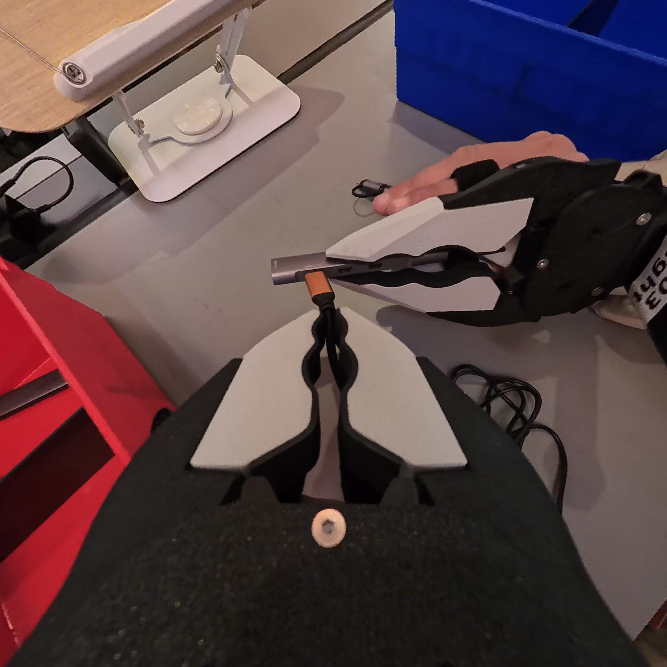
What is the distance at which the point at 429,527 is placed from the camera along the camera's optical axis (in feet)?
0.161

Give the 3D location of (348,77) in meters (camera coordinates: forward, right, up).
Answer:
(0.357, 0.020, 0.326)

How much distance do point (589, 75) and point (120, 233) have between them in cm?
45.4

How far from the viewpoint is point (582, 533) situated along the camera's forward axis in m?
0.190

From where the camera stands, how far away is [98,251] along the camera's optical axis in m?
0.317

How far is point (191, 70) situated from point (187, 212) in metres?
0.250

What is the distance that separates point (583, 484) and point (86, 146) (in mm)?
550

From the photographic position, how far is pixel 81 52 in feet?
0.623

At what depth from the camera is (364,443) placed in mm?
67

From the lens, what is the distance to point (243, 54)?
1.304ft

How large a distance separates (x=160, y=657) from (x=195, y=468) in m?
0.030

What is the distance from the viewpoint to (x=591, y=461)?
20.1cm

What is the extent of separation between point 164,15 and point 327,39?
11.06 inches

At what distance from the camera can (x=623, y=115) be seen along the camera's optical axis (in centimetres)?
20.9

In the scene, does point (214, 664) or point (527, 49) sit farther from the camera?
point (527, 49)

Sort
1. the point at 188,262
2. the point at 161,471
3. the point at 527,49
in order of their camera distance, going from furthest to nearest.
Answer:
the point at 188,262 → the point at 527,49 → the point at 161,471

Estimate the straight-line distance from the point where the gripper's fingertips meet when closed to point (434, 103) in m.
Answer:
0.313

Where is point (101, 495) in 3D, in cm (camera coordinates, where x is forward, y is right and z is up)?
(23.1, -19.2, -13.4)

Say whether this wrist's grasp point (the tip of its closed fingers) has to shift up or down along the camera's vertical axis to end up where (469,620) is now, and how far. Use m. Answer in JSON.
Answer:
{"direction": "down", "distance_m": 0.050}

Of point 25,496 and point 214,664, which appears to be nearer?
point 214,664

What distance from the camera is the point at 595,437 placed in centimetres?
20.6

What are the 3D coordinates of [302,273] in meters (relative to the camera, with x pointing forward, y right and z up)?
(0.160, -0.018, 0.034)

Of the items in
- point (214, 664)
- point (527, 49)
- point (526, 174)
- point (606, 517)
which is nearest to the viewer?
point (214, 664)

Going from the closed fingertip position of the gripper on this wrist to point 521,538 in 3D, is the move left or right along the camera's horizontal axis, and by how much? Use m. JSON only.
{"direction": "right", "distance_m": 0.036}

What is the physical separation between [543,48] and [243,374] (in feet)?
1.043

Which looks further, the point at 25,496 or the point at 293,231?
the point at 293,231

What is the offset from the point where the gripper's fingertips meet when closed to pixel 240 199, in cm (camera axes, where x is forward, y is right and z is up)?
(17.4, -10.4, 14.1)
